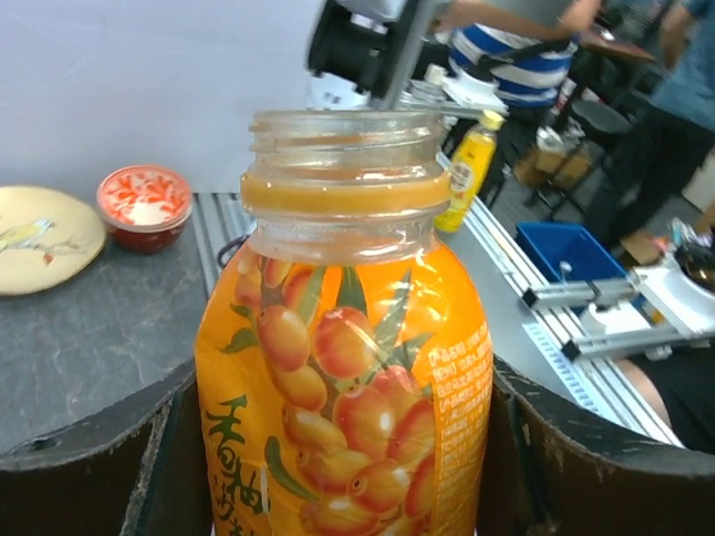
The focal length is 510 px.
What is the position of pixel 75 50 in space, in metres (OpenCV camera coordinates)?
(-0.344, -0.264, 0.609)

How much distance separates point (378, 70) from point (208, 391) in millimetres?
482

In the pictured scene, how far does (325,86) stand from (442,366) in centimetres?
47.4

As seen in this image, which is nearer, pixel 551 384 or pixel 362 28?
pixel 362 28

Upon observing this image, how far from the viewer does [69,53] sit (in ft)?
1.997

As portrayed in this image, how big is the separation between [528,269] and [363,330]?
2.933 ft

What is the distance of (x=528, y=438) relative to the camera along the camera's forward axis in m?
0.091

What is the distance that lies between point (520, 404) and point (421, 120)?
56 millimetres

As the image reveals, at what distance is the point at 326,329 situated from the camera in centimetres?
8.1

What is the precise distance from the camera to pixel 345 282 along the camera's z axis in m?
0.084

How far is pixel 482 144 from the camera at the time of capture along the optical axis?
0.829 metres

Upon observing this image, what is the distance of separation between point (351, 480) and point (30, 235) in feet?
2.295

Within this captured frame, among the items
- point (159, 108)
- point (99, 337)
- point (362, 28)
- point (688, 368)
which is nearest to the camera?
point (362, 28)

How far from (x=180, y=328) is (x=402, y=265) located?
22.43 inches

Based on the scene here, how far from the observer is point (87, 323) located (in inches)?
22.60

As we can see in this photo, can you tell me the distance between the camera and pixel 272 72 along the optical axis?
0.724 m

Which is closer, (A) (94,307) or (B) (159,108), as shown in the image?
(A) (94,307)

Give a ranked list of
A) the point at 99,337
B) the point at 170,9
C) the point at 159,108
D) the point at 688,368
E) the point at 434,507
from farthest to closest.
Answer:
the point at 688,368 → the point at 159,108 → the point at 170,9 → the point at 99,337 → the point at 434,507

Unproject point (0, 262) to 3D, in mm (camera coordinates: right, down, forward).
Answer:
(-427, -6, 591)

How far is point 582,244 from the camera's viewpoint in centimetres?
183.3

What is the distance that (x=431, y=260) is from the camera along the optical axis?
0.094 m

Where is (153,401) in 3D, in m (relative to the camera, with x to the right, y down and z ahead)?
(-0.039, 0.025, 0.094)

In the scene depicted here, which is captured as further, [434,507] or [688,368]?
[688,368]
